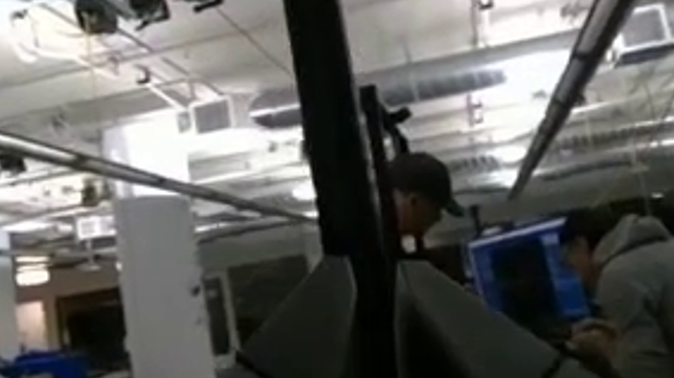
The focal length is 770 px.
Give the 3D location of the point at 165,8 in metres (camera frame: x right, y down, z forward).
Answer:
(-0.859, -0.906, 3.814)

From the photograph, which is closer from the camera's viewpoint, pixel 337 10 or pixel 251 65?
pixel 337 10

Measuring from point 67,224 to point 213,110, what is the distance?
60.60 inches

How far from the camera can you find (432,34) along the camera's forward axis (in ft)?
16.711

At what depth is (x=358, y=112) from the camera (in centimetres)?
54.6

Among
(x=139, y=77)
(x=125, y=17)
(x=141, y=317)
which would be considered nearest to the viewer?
(x=125, y=17)

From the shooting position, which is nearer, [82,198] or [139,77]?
[139,77]

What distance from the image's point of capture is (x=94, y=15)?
373.6 cm

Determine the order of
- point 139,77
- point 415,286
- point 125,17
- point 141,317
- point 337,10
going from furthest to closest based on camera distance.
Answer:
point 141,317 → point 139,77 → point 125,17 → point 337,10 → point 415,286

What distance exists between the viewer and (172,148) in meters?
5.541

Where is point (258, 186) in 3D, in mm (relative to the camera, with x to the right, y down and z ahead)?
(-593, -22, 5787)

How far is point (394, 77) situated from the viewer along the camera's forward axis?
17.187 ft

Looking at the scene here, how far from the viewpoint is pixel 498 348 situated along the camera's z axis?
7.9 centimetres

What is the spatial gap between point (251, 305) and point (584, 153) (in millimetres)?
2670

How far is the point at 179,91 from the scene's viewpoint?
521.0 cm

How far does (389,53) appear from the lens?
5.273 meters

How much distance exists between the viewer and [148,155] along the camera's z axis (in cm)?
546.3

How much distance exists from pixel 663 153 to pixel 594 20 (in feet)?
8.303

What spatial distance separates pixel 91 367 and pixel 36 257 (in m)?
1.048

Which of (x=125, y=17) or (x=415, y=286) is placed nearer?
(x=415, y=286)

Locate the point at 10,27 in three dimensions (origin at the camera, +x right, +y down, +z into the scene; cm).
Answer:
(-161.5, -80.1, 373.9)

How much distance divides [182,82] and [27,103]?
995 mm

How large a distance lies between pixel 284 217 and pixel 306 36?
537.2cm
